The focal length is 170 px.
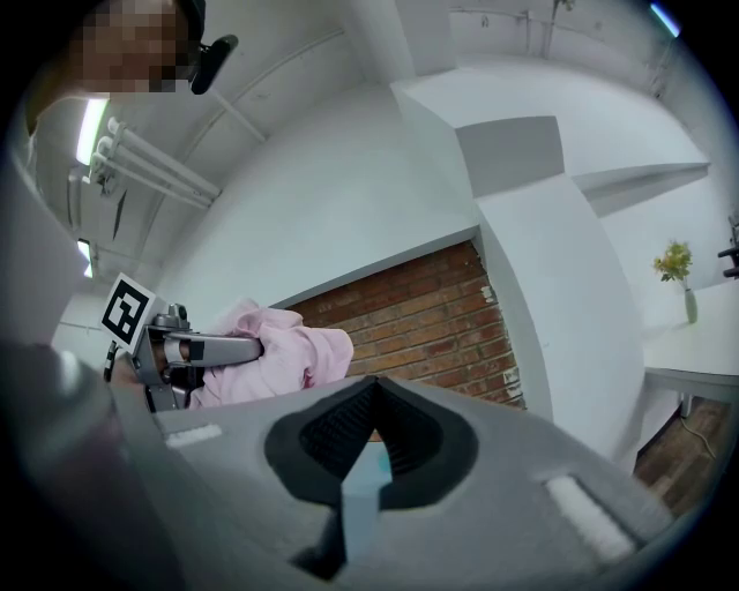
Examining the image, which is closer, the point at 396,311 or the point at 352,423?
the point at 352,423

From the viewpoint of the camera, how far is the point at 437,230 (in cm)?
53.5

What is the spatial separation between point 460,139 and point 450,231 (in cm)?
27.6

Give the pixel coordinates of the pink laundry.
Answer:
(289, 353)

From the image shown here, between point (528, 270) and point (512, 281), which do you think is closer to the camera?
point (528, 270)

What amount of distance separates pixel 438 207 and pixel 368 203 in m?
0.262

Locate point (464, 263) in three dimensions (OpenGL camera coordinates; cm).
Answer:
(34.5, 10.2, -61.5)

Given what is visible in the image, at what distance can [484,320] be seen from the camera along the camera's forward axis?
559 mm

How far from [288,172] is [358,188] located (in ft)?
1.892

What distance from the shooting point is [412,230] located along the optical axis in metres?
0.562

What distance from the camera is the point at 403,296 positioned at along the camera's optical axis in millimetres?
670

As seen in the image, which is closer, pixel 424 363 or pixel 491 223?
pixel 491 223

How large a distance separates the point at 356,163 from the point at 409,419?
3.020 feet

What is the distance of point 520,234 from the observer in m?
0.395

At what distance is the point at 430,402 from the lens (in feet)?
0.237

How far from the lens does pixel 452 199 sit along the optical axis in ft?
1.757

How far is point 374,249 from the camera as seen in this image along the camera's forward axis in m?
0.593

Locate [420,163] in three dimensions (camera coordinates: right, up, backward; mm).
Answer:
(190, 514, -601)
